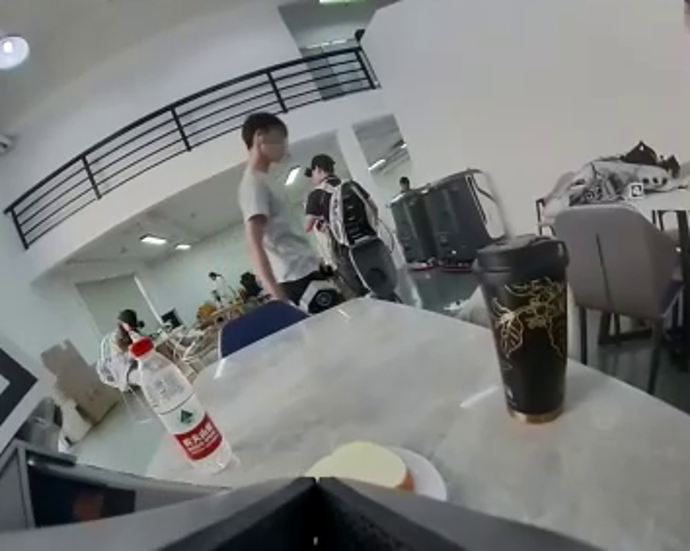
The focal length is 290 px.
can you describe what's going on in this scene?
a pale table holds a bottle, a dark tumbler and a round pale item on a white plate, seen at a tilt. behind it, a person in a light t-shirt and another with a cap and backpack are standing in a big white room. there's a railed upper level above them, plus chairs and cluttered tables around the room.
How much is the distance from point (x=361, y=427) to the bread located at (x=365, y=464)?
0.09 metres.
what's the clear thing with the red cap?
a plastic water bottle
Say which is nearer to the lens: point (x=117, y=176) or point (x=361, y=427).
Point (x=361, y=427).
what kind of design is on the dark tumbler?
it has gold line art that looks like leaves or flowers.
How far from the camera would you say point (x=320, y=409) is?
0.43 metres.
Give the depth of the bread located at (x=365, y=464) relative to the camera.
0.27 metres.
